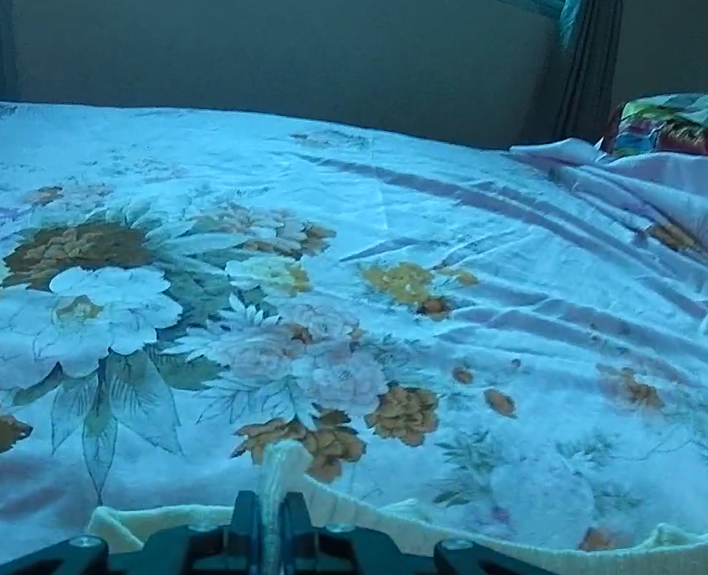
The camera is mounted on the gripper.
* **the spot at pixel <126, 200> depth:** 49.8 centimeters
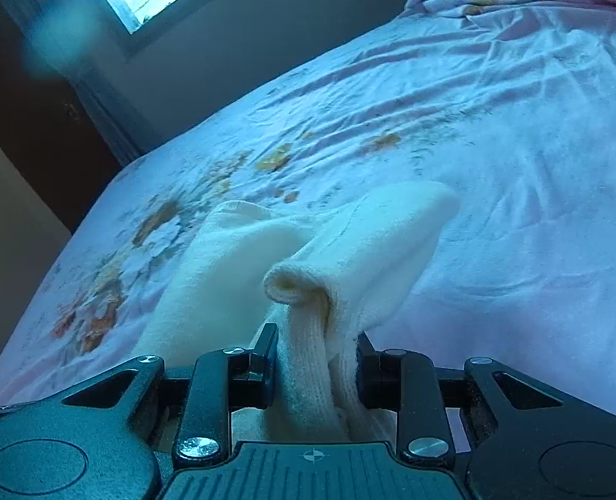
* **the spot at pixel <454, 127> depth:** 38.7 centimeters
